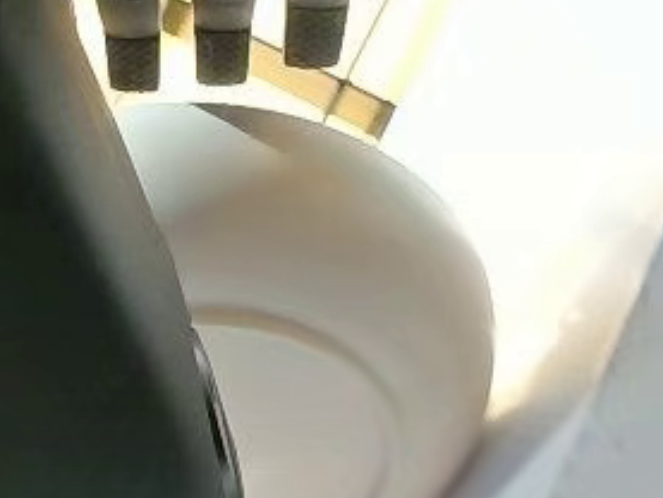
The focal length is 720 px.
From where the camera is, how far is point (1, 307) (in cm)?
5.6

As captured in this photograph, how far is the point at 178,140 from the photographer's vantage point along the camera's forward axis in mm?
129

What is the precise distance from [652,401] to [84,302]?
12.7 cm

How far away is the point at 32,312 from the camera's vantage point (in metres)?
0.058

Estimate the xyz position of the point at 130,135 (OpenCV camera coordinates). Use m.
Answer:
(-0.036, -0.021, 0.127)

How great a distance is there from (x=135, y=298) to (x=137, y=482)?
2.3 cm

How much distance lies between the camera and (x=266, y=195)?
13.1 cm

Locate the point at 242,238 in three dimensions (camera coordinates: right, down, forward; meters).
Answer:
(-0.015, -0.002, 0.128)

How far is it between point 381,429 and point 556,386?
0.043 metres

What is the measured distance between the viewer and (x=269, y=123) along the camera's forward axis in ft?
0.477

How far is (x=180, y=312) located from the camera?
7.8 centimetres

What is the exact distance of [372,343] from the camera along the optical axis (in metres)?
0.140

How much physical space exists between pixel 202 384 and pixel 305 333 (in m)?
0.052

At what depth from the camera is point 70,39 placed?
2.30 inches

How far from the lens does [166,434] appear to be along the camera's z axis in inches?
2.94

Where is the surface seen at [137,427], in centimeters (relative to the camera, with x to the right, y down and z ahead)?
(-1.9, 1.8, 7.1)
